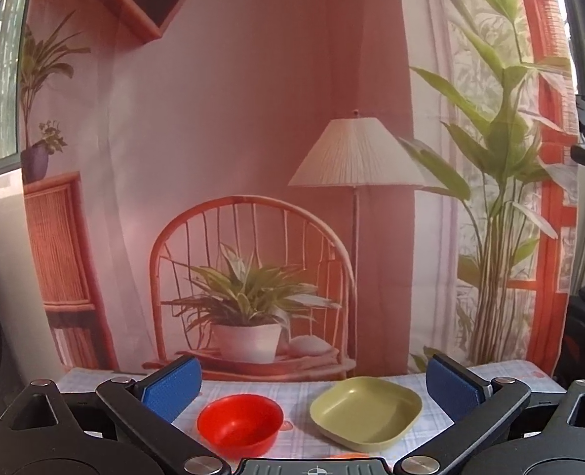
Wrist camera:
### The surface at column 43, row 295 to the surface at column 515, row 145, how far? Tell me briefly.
Close to 111.8 centimetres.

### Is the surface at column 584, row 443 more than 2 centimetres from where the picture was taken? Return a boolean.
true

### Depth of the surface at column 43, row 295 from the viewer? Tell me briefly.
Approximately 76.1 centimetres.

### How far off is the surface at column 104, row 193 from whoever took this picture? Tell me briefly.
Estimated at 69.9 centimetres.

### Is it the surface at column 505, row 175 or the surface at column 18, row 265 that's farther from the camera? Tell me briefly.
It would be the surface at column 18, row 265.

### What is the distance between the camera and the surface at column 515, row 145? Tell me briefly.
I'd estimate 62.5 centimetres.

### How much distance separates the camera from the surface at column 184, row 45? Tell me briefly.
63.0 centimetres from the camera.

